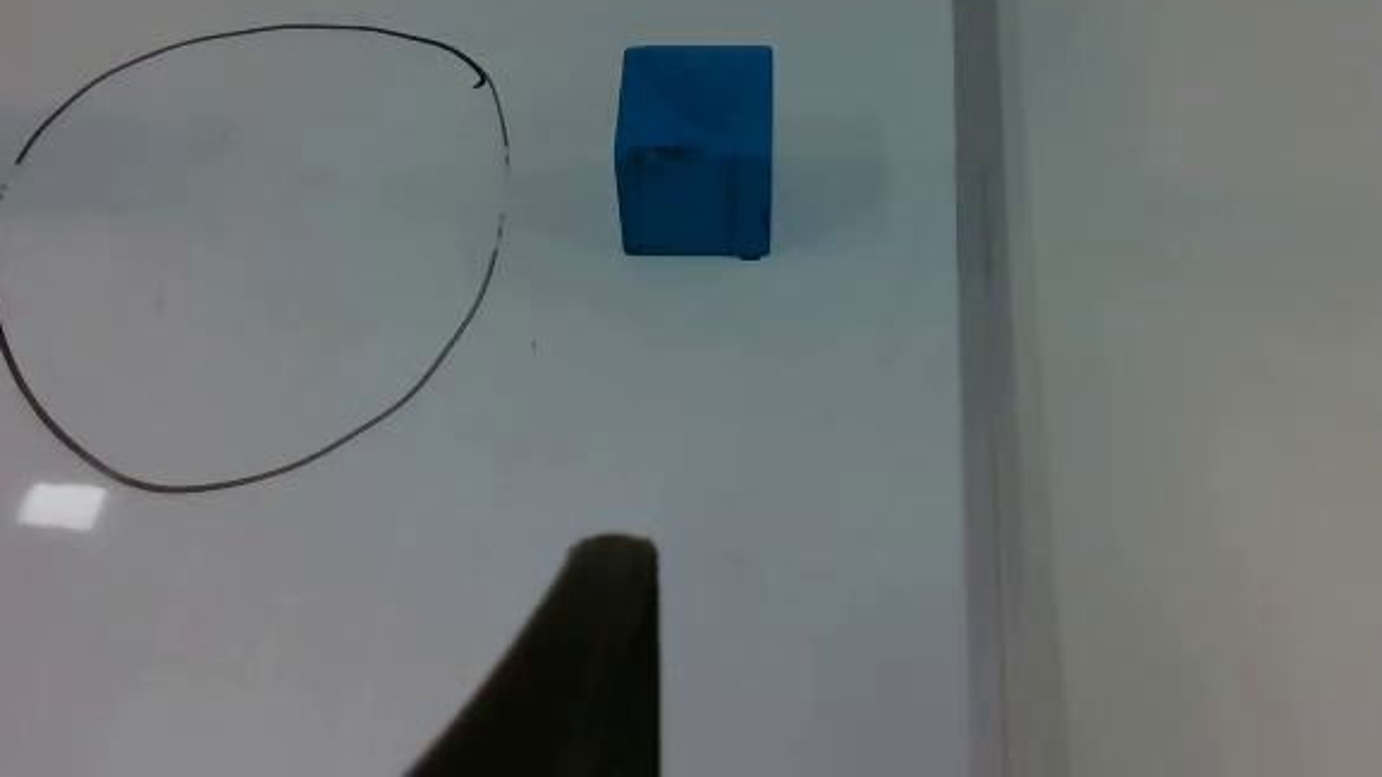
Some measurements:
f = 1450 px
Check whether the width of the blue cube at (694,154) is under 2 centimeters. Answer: No
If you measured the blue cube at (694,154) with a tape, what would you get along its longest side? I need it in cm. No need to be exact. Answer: About 7 centimeters, I think.
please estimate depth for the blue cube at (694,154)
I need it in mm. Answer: I'd say 447 millimeters.
